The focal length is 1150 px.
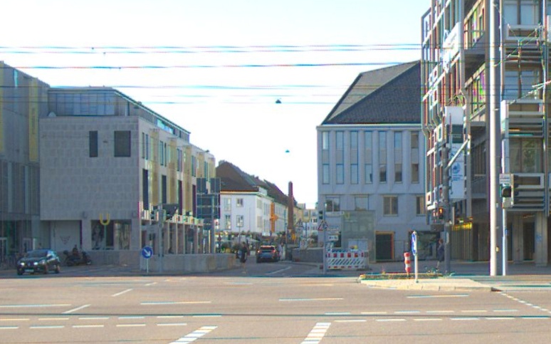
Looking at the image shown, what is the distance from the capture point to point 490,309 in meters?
22.8

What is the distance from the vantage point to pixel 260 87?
34585 mm

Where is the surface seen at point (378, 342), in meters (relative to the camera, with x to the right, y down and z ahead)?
(1.44, 2.30, 16.22)

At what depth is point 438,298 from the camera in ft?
85.7

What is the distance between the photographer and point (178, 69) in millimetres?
37566

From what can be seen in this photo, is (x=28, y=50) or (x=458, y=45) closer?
(x=28, y=50)

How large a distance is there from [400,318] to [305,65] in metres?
17.9

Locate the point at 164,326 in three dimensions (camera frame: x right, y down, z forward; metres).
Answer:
(-1.85, 2.48, 19.72)

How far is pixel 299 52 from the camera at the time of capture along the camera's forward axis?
113ft

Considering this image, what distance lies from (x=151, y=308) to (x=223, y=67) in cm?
1441

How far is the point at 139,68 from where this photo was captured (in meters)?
37.6

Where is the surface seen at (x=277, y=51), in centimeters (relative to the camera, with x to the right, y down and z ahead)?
(7, -338, 3459)

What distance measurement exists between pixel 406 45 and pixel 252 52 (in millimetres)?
4557

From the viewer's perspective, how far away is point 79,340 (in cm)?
1762

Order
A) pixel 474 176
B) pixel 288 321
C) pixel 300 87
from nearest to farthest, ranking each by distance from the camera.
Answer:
1. pixel 288 321
2. pixel 300 87
3. pixel 474 176

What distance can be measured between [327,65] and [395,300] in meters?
13.5

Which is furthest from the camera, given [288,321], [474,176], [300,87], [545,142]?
[474,176]

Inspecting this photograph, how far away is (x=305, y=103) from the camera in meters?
37.5

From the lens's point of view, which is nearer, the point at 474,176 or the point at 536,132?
the point at 536,132

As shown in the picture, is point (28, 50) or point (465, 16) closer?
point (28, 50)

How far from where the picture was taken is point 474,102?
235 feet

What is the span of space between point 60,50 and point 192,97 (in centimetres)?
458

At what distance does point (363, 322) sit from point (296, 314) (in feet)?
7.87
